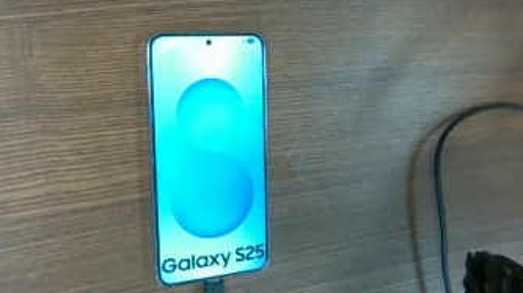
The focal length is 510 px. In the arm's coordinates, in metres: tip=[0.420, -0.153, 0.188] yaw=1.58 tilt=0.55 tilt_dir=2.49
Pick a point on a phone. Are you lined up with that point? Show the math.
Phone: pixel (208, 66)
Going straight down, the gripper lands at: (107, 148)
Gap right in the picture ≈ 0.055 m
Gap up in the picture ≈ 0.047 m
Picture right, in the arm's axes = (cos(yaw), sin(yaw)) = (cos(1.58), sin(1.58)) = (-0.009, 1.000)
Picture up, in the arm's axes = (-sin(yaw), cos(yaw)) = (-1.000, -0.009)
Move = gap right · picture right + gap up · picture up = 0.055 · (-0.009, 1.000) + 0.047 · (-1.000, -0.009) = (-0.047, 0.055) m
Target = tip + move = (0.420, -0.153) + (-0.047, 0.055) = (0.373, -0.098) m
Length of the move = √((-0.047)² + 0.055²) = 0.072 m
Lined up (within 0.02 m)? 0.072 ≥ 0.02, so no
